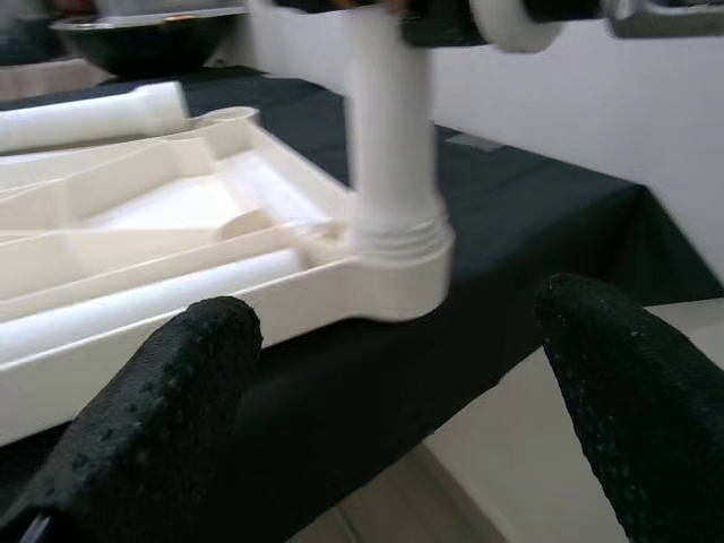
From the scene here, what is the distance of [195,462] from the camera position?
2.83 inches

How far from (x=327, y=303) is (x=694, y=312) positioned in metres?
0.297

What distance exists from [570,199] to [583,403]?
31.3cm

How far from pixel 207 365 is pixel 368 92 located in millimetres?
152

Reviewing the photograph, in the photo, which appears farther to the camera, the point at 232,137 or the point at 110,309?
the point at 232,137

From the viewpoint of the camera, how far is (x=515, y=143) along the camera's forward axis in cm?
44.8

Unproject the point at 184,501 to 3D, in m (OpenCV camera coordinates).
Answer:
(-0.028, 0.035, 0.069)

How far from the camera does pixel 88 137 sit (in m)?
0.432

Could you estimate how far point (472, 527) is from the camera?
80.0 cm

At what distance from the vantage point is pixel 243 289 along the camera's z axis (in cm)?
21.6

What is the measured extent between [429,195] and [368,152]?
3.8cm

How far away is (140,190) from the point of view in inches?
15.09

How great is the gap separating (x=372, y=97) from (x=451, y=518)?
84.3 centimetres

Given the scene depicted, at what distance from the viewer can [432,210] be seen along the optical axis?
0.228m

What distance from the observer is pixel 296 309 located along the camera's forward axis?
21.9 cm

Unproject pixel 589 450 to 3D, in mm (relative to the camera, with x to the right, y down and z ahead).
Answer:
(39, 32, 81)

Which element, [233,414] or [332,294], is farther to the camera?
[332,294]

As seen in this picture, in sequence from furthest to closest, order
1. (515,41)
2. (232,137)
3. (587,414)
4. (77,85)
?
(77,85) → (232,137) → (515,41) → (587,414)

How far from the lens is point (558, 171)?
0.399 m

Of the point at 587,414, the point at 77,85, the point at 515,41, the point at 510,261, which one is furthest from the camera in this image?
the point at 77,85

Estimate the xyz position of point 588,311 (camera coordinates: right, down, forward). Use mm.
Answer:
(39, 8, 82)

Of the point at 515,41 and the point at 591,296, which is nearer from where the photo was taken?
the point at 591,296

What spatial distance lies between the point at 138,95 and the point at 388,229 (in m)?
0.339
